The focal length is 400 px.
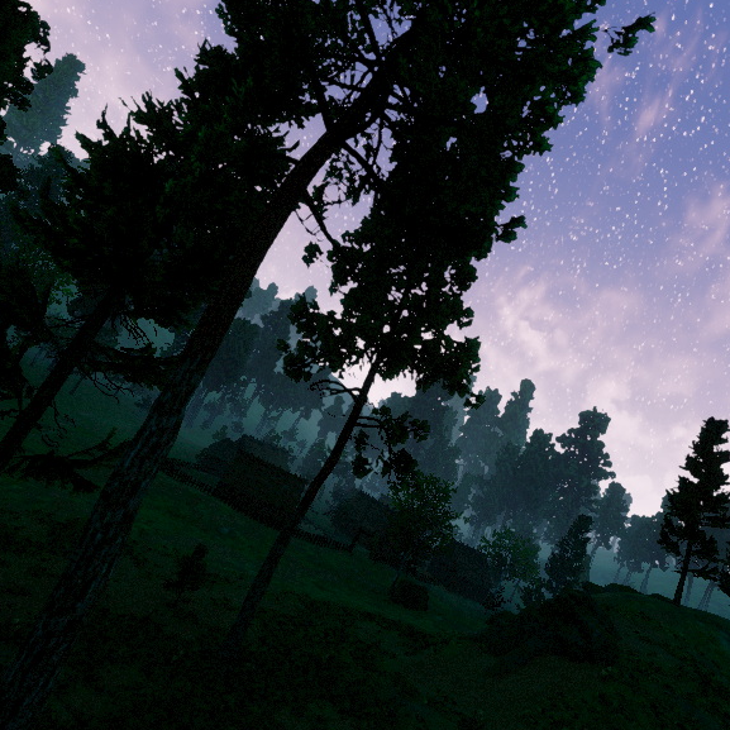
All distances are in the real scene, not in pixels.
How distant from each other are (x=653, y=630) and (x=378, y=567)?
3924cm

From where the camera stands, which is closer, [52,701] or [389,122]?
[52,701]

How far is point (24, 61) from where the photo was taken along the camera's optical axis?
39.4 meters

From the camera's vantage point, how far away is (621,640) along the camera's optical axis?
23.8 meters

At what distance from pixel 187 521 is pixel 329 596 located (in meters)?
16.7

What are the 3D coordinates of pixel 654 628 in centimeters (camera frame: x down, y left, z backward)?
(1842, -2028, -2758)

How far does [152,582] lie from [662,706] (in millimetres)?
28425

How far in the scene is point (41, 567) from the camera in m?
22.7

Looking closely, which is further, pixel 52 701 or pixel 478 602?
pixel 478 602

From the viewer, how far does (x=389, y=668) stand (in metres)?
23.4

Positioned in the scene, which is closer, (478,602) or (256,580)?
(256,580)

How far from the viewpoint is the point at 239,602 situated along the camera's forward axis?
28.5 metres

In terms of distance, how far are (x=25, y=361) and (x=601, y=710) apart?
91.5m

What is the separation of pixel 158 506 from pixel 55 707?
3313cm

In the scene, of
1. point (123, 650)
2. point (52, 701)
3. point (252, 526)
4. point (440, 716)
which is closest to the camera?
point (52, 701)

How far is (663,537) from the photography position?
34.0 m

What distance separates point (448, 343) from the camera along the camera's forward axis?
18.3 meters

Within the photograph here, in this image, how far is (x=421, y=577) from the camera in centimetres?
6837

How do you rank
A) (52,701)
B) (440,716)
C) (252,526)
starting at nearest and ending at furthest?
(52,701)
(440,716)
(252,526)

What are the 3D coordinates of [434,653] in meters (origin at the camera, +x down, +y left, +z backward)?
(18.42, -4.47, -25.53)

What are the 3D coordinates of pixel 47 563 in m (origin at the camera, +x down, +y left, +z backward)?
(11.32, 18.01, -23.43)

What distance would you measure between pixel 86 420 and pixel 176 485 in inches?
1146

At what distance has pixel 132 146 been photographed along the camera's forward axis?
15.3 meters
